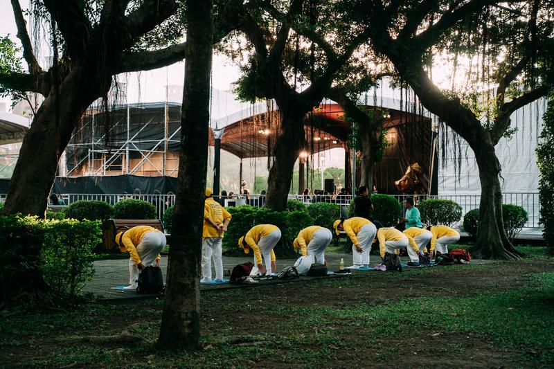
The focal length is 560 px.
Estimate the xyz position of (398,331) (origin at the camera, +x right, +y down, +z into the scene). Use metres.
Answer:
(1.36, 1.65, 6.30)

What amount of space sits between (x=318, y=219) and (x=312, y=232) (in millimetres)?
10342

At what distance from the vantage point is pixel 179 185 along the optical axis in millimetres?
5480

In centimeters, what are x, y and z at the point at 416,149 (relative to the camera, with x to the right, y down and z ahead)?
(780, -197, 3144)

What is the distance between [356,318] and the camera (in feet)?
23.1

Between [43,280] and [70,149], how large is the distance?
28.0 meters

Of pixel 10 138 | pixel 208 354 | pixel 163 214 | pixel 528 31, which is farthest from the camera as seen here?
pixel 10 138

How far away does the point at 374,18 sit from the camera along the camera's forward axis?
13.6 m

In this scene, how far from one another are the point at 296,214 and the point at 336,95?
4.72m

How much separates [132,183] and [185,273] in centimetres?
2133

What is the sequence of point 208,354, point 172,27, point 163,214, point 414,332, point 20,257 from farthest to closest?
point 163,214, point 172,27, point 20,257, point 414,332, point 208,354

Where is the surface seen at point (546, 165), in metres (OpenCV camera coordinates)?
(4.66, -0.33, 9.72)

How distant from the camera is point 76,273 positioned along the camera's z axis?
798cm

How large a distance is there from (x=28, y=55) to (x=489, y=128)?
14829mm

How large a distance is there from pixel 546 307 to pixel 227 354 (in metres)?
5.09

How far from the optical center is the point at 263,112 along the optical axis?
1917cm

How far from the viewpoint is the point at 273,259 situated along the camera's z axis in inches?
456

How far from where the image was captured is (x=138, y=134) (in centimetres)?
3269

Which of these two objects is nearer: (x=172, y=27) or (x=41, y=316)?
(x=41, y=316)

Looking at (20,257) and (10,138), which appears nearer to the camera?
(20,257)

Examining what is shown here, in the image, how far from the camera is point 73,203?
17766 mm

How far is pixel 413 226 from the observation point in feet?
51.8

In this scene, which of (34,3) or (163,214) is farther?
(163,214)
